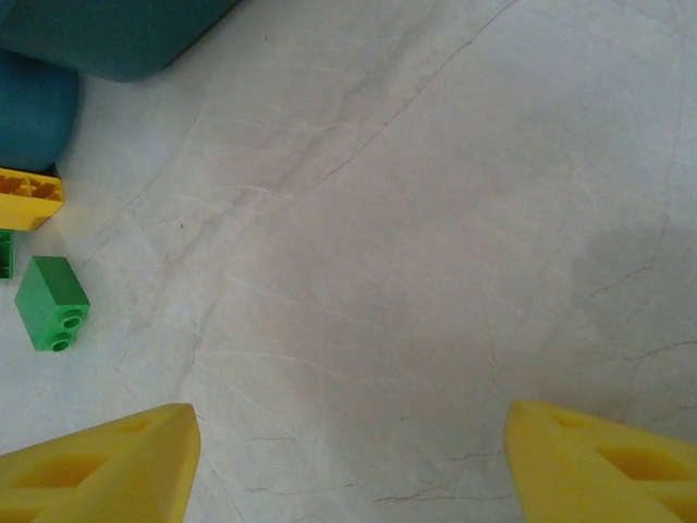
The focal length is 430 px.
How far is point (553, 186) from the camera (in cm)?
10.1
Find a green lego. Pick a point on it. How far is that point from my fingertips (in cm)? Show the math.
Where the fingertips would meet: pixel (350, 424), depth ≈ 9.3 cm
Green lego: pixel (51, 300), depth ≈ 20.3 cm
Ahead = object depth - fingertip depth = 20.3 - 9.3 = 11.0 cm
Right of the fingertips ≈ -14.1 cm
Down from the fingertips ≈ -1.7 cm
Total distance = √(ahead² + right² + down²) = √(11.0² + (-14.1)² + (-1.7)²) = 18.0 cm
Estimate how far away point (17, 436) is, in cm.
25.3
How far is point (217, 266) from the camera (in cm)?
16.3
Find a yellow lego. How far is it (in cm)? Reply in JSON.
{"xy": [29, 196], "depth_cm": 21.9}
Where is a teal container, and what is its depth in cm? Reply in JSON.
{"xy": [122, 40], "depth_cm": 15.6}
